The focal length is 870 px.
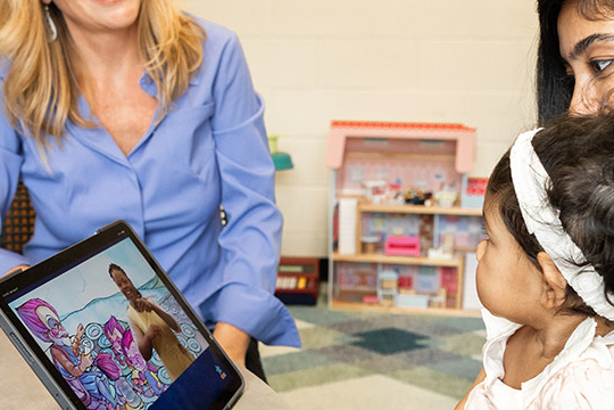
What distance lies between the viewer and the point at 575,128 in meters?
0.86

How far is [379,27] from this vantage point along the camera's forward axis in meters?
3.79

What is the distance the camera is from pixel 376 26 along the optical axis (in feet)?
12.4

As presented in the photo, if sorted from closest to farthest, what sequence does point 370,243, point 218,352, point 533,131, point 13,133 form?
point 533,131, point 218,352, point 13,133, point 370,243

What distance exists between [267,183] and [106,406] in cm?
92

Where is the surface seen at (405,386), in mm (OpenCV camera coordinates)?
(325, 602, 2877)

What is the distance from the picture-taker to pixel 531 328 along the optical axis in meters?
1.04

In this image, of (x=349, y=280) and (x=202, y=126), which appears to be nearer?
(x=202, y=126)

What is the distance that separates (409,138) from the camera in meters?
3.71

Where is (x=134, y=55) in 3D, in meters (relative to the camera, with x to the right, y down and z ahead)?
(-0.34, -0.29, 1.70)

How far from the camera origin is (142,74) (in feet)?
5.52

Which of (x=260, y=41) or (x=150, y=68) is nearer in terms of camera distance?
(x=150, y=68)

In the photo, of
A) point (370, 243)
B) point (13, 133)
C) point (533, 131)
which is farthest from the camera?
point (370, 243)

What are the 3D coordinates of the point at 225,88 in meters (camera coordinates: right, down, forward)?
(-0.16, -0.23, 1.70)

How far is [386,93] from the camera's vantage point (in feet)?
12.6

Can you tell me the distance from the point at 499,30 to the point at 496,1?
119 mm

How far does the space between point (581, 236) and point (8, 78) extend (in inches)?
45.2

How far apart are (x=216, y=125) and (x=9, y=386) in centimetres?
75

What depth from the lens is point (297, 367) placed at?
3040 millimetres

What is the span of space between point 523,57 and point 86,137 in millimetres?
2572

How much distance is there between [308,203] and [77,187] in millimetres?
2427

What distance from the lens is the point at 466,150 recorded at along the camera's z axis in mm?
3621

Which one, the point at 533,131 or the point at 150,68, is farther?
the point at 150,68
